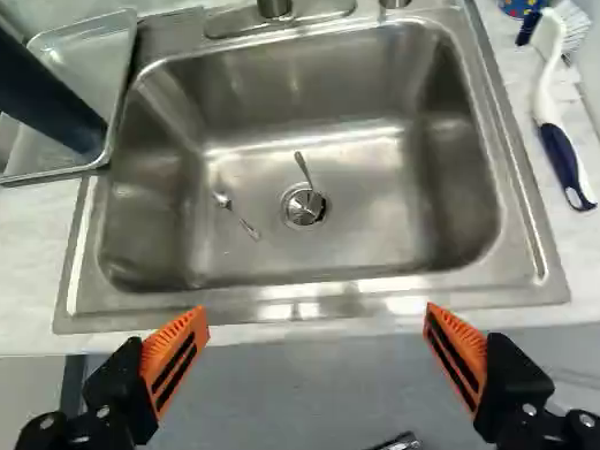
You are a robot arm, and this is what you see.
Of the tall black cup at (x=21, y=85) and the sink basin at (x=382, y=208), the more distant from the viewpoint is the sink basin.
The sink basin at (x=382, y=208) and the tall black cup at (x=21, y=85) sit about 53.7 centimetres from each other.
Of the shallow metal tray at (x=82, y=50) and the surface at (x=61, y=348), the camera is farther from the shallow metal tray at (x=82, y=50).
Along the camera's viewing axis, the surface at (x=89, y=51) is 54.3 centimetres out.
